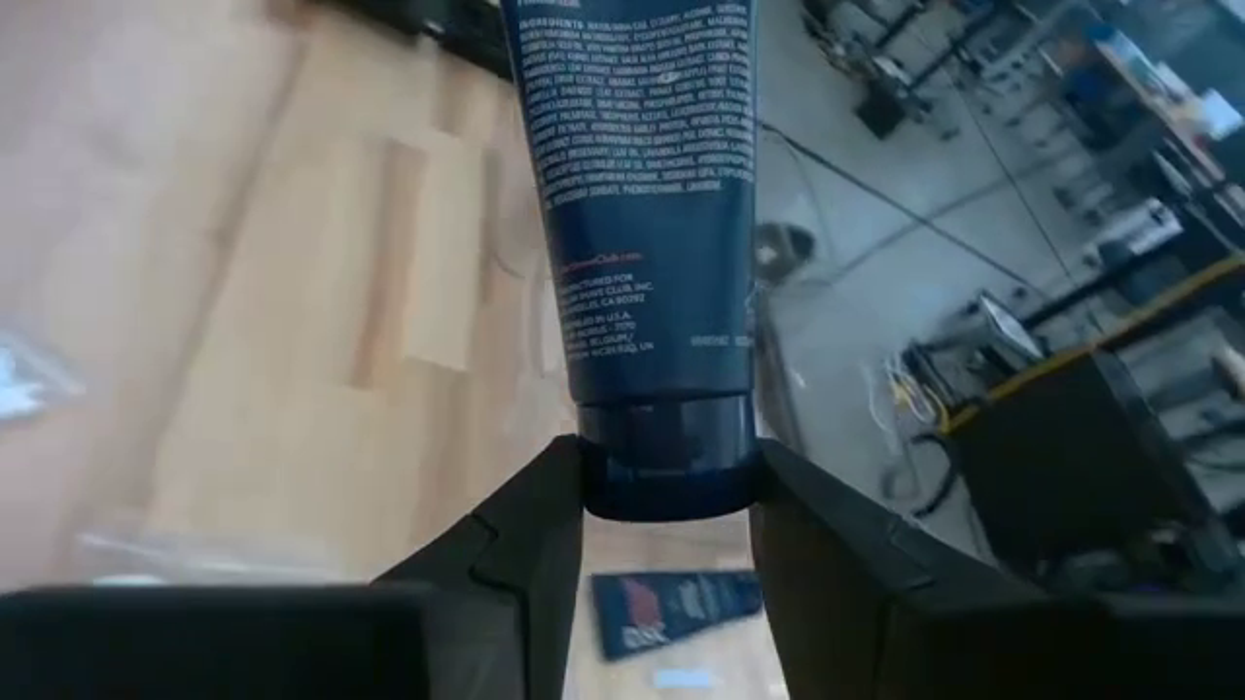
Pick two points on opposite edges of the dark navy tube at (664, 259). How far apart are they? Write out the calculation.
True size ≈ 3.1 cm
Endpoints: (551, 260), (752, 259)
Size in the image = sqrt((752 - 551)^2 + (260 - 259)^2) = 201 px
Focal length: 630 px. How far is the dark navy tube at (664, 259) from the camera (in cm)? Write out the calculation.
Distance = focal length * true size / size in the image = 630 * 3.1 / 201 = 9.7 cm
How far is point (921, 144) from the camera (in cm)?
445.4
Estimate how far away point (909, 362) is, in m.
2.61
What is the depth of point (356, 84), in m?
0.45
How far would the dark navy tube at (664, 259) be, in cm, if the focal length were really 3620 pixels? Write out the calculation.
Distance = focal length * true size / size in the image = 3620 * 3.1 / 201 = 55.8 cm
